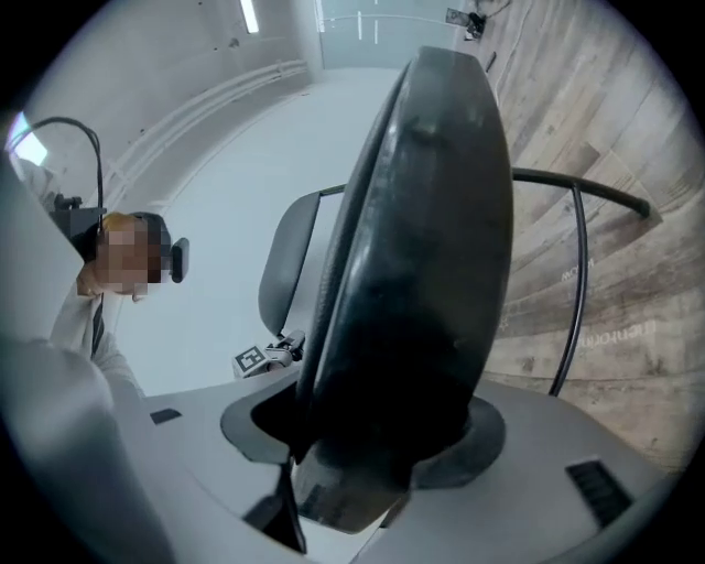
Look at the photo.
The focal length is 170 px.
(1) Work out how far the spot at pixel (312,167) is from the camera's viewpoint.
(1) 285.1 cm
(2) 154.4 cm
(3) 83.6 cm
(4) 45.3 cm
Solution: (3)
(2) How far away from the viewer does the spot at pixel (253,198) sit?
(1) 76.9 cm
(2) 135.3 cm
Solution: (1)
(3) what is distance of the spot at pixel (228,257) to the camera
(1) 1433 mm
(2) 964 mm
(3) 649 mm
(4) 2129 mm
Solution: (3)
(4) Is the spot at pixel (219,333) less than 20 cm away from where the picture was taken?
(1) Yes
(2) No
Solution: (2)
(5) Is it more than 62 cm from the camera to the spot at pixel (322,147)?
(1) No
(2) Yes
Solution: (2)
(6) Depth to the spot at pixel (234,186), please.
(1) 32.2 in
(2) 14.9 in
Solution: (1)
